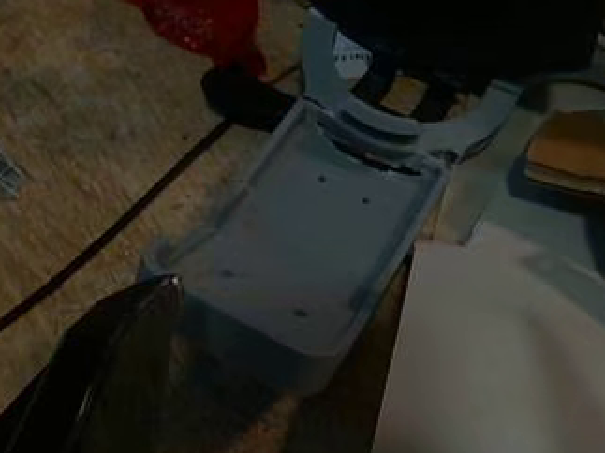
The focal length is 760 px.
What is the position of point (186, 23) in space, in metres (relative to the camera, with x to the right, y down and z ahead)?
(-0.036, -0.063, 0.236)

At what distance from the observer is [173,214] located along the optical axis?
0.20 meters

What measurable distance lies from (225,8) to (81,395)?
17.8 cm

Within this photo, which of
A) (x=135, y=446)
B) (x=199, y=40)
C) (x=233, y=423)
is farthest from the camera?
(x=199, y=40)

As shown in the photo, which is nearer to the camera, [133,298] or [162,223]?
[133,298]

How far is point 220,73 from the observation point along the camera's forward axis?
0.719 feet

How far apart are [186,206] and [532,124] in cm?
9.2

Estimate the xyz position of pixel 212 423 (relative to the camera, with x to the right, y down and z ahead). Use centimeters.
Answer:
(-1.9, 4.1, 16.3)

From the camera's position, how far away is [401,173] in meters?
0.18

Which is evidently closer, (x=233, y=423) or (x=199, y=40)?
(x=233, y=423)

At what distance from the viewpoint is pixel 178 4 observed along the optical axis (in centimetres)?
24.2

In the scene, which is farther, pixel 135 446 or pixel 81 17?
pixel 81 17

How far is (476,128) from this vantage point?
19.1cm

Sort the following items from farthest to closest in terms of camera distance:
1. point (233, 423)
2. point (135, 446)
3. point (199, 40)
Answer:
point (199, 40) → point (233, 423) → point (135, 446)

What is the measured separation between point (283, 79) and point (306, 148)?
0.110 feet

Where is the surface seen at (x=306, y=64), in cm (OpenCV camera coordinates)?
(0.1, -4.5, 21.0)

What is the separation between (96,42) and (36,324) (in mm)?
96

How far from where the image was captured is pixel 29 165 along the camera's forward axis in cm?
20.9

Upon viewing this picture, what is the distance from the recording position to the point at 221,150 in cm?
20.5

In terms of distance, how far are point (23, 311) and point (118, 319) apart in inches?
3.96

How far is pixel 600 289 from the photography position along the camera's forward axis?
0.526ft

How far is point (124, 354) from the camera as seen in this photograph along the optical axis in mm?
90

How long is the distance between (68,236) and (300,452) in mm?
82
